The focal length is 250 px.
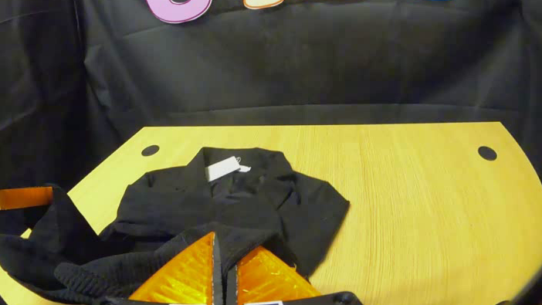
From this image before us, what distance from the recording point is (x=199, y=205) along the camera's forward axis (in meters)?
0.401

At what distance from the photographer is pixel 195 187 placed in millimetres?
463

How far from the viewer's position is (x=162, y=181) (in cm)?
48.9

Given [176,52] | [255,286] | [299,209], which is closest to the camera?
[255,286]

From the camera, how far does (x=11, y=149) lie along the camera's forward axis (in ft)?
1.612

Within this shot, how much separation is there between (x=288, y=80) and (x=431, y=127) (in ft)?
1.505

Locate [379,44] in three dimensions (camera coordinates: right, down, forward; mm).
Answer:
(333, -345, 635)

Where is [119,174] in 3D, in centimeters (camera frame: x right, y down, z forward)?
(-36.3, 6.4, 53.6)

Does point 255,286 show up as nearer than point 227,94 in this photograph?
Yes

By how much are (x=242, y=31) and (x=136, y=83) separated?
0.502 m

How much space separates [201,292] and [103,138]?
41.83 inches

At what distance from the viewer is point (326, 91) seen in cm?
77.1

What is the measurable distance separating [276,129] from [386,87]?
15.42 inches

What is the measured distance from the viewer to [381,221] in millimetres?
339

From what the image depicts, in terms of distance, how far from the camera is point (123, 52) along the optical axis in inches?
31.63

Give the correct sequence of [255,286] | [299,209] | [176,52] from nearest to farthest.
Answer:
[255,286] → [299,209] → [176,52]

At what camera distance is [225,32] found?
2.312 feet

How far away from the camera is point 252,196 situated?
0.415 metres

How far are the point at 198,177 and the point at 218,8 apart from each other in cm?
58.3

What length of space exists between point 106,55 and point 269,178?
890 mm

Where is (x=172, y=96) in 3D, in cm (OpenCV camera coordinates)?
(-36.3, -24.2, 88.8)

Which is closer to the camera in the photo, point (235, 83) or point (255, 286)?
point (255, 286)

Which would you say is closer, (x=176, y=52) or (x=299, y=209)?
(x=299, y=209)
